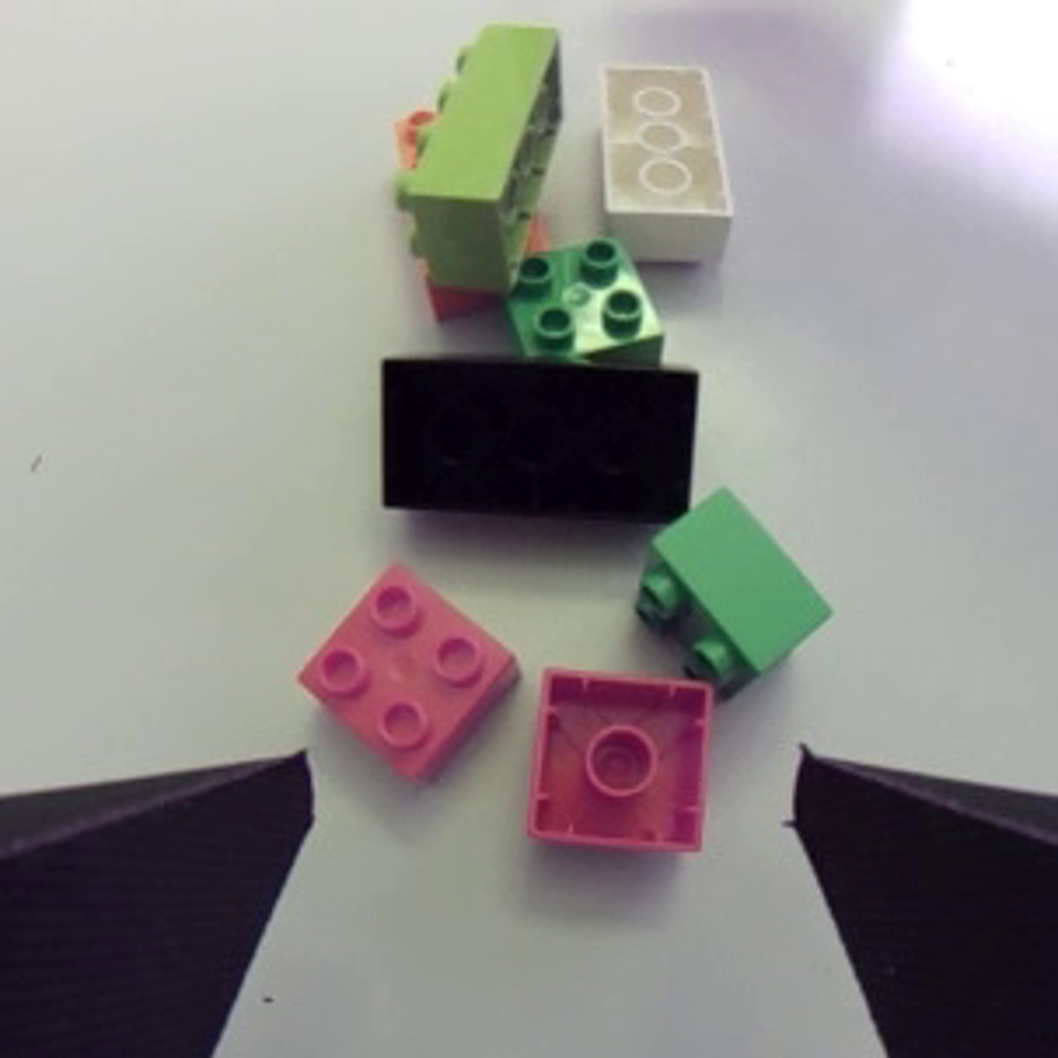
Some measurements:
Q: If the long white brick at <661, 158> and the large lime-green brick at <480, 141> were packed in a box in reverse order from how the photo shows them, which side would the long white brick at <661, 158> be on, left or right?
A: Left.
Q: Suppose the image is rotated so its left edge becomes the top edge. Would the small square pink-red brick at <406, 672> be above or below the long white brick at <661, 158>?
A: Above.
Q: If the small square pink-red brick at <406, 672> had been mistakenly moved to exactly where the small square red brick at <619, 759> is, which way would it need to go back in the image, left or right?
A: Left.
